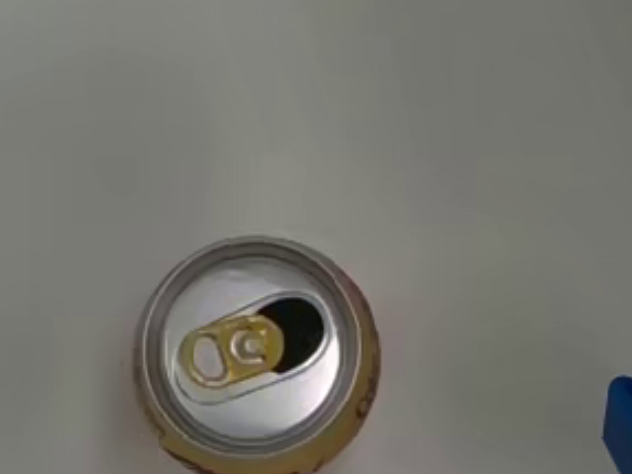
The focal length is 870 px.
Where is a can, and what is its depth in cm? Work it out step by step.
Position in the image: (243, 362)
Edges: (135, 361), (379, 361)
Size in the image = 379 − 135 = 244 px
Physical size ≈ 6.2 cm
Distance = focal length × physical size ÷ size in the image = 870 × 6.2 ÷ 244 = 22.1 cm
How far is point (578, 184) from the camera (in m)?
0.36
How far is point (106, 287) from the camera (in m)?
0.35
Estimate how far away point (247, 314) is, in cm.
22.0
